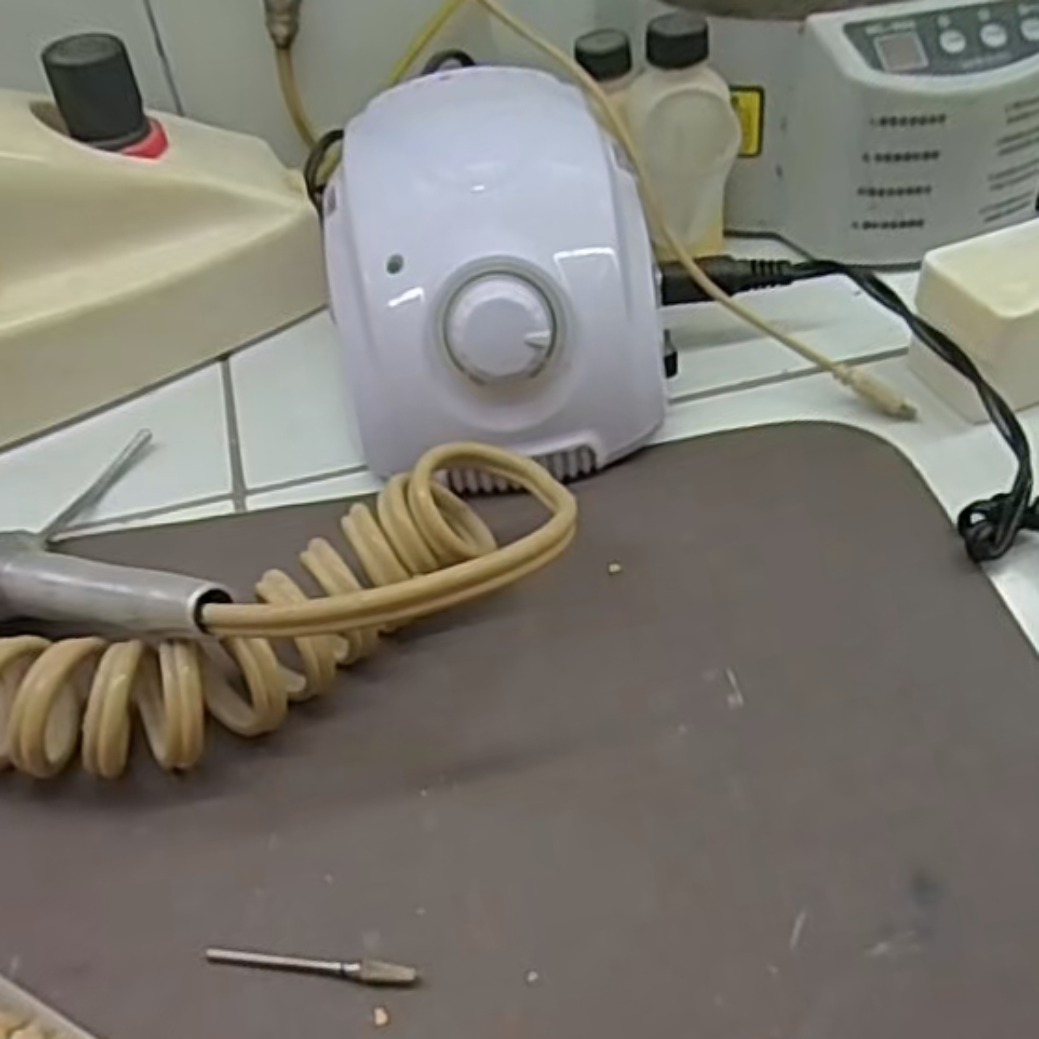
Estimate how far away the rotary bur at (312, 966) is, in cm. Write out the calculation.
Opposite edges: (204, 954), (419, 978)
Real size ≈ 4.8 cm
Size in pixels = √((419 - 204)² + (978 - 954)²) = 216 px
Focal length ≈ 1080 px
Depth = focal length × real size / size in pixels = 1080 × 4.8 / 216 = 24.0 cm
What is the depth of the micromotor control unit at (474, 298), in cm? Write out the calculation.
Opposite edges: (552, 73), (552, 473)
Real size ≈ 13.0 cm
Size in pixels = 473 - 73 = 400 px
Depth = focal length × real size / size in pixels = 1080 × 13.0 / 400 = 35.1 cm
